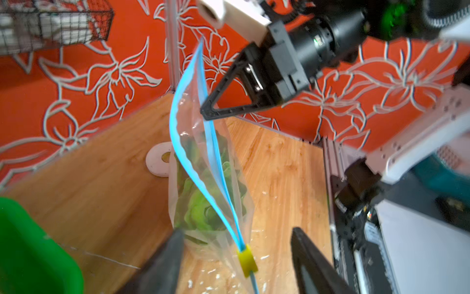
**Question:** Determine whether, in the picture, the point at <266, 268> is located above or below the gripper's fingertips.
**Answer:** The point at <266, 268> appears below the gripper's fingertips in the picture.

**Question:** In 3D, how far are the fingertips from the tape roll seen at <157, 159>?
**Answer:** Looks like 17.2 in.

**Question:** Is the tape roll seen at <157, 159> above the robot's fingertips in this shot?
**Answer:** Yes.

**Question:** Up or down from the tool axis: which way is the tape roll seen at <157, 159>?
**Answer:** Go down.

